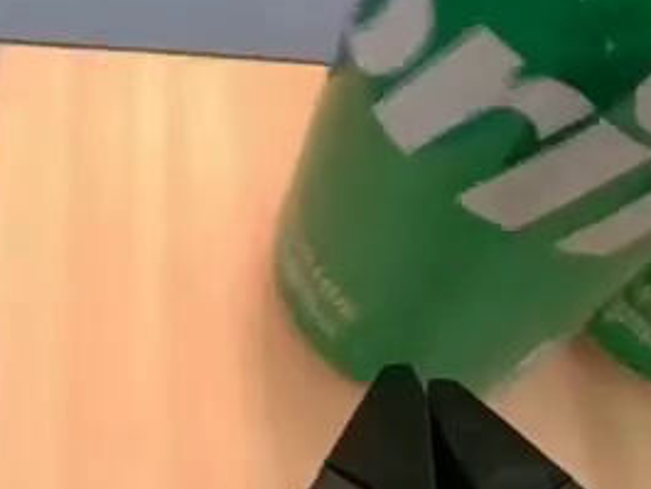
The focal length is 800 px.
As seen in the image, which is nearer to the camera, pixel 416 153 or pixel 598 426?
pixel 416 153

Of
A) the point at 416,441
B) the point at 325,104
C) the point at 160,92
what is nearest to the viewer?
the point at 416,441

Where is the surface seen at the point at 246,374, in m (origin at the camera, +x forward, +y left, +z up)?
(0.163, 0.016, -0.027)

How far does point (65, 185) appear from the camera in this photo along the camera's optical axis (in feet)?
0.576

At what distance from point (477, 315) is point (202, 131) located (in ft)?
0.307

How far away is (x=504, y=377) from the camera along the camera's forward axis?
14.6 cm

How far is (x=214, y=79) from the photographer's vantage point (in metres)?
0.201

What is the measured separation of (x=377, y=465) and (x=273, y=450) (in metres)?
0.085

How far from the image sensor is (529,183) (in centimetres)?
9.7

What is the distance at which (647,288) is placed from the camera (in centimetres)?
16.0

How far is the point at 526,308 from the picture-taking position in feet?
0.398

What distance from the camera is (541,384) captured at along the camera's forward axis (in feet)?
0.579

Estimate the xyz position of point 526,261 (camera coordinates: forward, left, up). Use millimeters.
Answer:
(111, -28, -2)

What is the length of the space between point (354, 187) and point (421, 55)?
0.030 meters

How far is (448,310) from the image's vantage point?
12.6 cm

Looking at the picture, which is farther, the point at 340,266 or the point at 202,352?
the point at 202,352

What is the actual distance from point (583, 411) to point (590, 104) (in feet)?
0.356

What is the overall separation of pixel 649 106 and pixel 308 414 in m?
0.100

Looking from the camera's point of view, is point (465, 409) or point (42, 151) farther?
point (42, 151)

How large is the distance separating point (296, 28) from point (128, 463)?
17.4 centimetres

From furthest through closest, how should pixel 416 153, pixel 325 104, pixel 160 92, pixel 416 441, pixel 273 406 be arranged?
pixel 160 92
pixel 273 406
pixel 325 104
pixel 416 153
pixel 416 441

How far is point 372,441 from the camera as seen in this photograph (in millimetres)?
80

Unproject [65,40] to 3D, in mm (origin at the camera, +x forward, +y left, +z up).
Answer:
(253, 81, 63)
